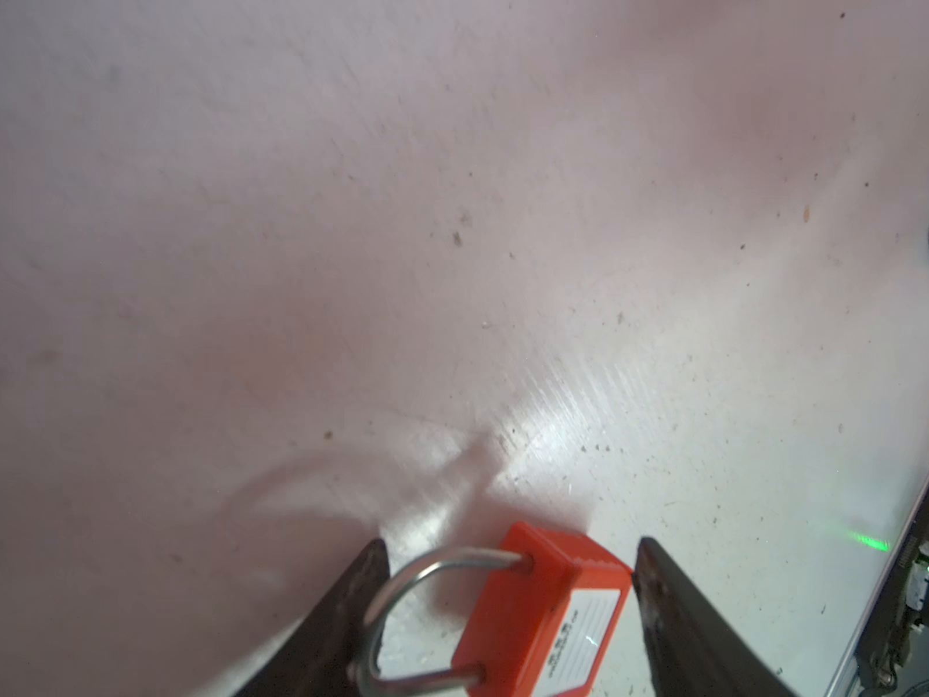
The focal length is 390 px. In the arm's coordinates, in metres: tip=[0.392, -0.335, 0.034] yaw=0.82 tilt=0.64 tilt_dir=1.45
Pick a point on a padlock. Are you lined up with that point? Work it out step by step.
Padlock: pixel (542, 622)
Spot straight below the gripper: (471, 524)
Offset right in the image ≈ 0.007 m
Offset up in the image ≈ -0.013 m
Image right, in the arm's axes = (cos(yaw), sin(yaw)) = (cos(0.82), sin(0.82)) = (0.682, 0.731)
Image up, in the arm's axes = (-sin(yaw), cos(yaw)) = (-0.731, 0.682)
Move = offset right × image right + offset up × image up = 0.007 × (0.682, 0.731) + (-0.013) × (-0.731, 0.682) = (0.014, -0.004) m
Target = tip + move = (0.392, -0.335) + (0.014, -0.004) = (0.406, -0.339) m
Distance to move = √(0.014² + (-0.004)²) = 0.015 m
Lined up (within 0.02 m)? 0.015 < 0.02, so yes
